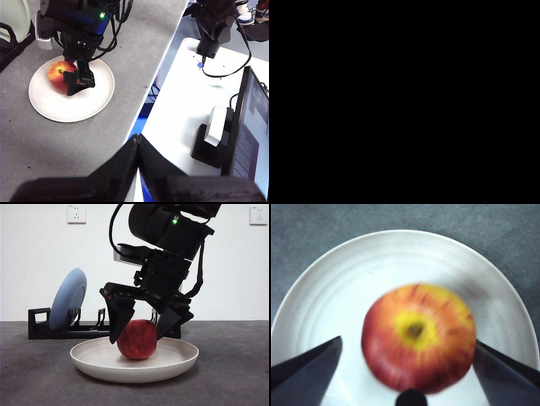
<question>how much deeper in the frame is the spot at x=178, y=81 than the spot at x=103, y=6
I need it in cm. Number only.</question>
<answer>21.9</answer>
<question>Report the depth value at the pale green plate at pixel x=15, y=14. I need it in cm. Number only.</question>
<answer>50.6</answer>
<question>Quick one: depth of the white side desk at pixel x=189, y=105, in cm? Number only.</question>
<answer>49.7</answer>
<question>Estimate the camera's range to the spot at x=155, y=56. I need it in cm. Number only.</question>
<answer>57.2</answer>
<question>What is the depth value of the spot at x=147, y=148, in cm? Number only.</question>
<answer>10.5</answer>
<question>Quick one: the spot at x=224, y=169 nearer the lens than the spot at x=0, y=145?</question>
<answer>yes</answer>
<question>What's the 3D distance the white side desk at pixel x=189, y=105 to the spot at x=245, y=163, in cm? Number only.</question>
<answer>20.1</answer>
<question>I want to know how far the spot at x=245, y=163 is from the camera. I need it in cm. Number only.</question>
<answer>32.6</answer>
